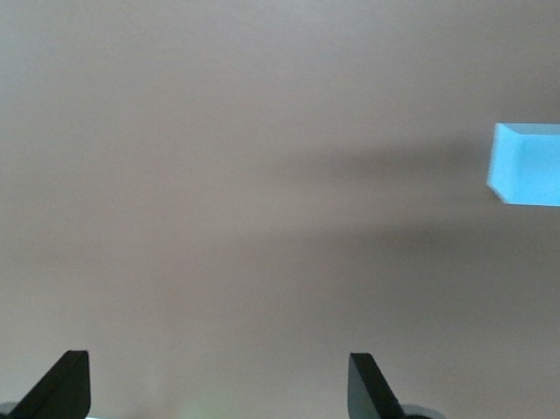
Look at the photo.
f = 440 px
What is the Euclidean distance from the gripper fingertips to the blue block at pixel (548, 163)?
roughly 336 millimetres

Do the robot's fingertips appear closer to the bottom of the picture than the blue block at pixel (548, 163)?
yes

